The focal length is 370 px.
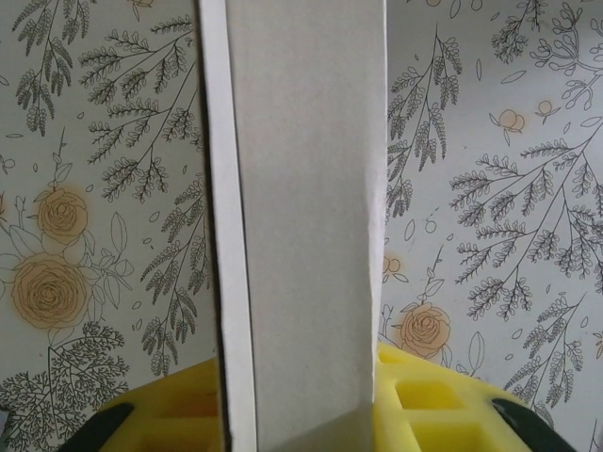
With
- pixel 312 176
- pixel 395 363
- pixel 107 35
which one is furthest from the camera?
pixel 107 35

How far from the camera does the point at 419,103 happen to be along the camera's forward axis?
190mm

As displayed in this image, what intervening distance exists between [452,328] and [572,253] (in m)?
0.075

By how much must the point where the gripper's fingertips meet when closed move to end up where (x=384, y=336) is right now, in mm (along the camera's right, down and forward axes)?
(41, 24, 101)

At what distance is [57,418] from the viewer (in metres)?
0.195

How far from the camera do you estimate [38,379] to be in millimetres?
194

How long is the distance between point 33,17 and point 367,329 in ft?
0.757

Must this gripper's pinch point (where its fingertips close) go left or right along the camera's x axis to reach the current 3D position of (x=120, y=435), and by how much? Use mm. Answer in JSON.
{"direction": "left", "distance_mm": 30}

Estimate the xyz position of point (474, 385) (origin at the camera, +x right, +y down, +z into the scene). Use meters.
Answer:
(0.031, 0.029, 0.067)

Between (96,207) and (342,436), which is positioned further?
(96,207)

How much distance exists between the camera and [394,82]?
7.44 inches

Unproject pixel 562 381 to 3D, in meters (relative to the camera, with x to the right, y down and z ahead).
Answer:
(0.140, 0.084, 0.197)

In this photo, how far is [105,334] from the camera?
0.193m

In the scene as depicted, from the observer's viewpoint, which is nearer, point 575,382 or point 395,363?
point 395,363

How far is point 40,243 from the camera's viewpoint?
191mm

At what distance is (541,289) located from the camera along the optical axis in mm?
195

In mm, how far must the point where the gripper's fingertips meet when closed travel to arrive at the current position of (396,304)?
111

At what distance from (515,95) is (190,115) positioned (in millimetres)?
169

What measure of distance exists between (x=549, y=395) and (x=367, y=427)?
0.629 ft

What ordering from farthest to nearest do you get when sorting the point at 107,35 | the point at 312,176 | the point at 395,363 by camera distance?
1. the point at 107,35
2. the point at 395,363
3. the point at 312,176

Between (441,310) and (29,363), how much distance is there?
0.221 m

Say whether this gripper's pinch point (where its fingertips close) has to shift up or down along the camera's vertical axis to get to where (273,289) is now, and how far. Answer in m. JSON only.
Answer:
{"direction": "up", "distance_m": 0.025}

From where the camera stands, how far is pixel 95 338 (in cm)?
19.3

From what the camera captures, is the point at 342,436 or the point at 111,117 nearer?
the point at 342,436

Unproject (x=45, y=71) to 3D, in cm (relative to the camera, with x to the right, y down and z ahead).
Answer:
(-13.3, -8.0, 18.7)

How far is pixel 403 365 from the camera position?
75 mm

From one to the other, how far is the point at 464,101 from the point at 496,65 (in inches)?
0.97
